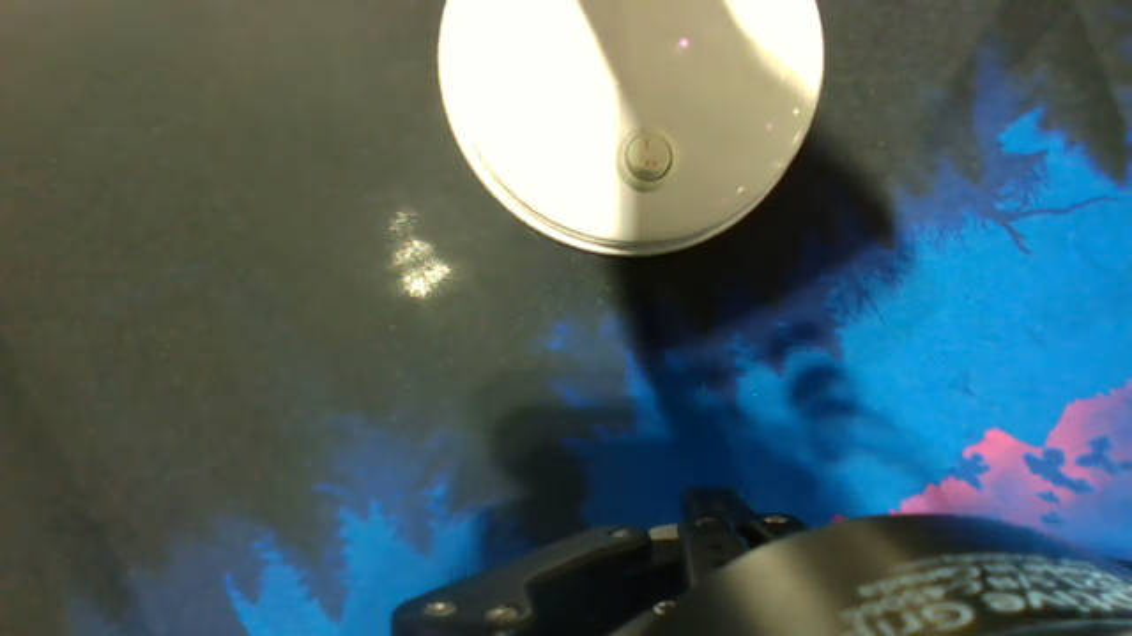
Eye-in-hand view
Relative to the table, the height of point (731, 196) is 2.3 centimetres.
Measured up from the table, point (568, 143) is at 2.6 centimetres.
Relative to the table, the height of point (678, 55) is 2.9 centimetres.
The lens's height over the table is 30.7 centimetres.
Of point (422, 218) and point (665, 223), point (665, 223) is higher.
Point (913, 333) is 0.0 centimetres above the table.
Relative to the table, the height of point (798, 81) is 2.5 centimetres.
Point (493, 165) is 2.1 centimetres above the table.
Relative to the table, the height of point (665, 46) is 2.9 centimetres.
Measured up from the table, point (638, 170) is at 3.1 centimetres.
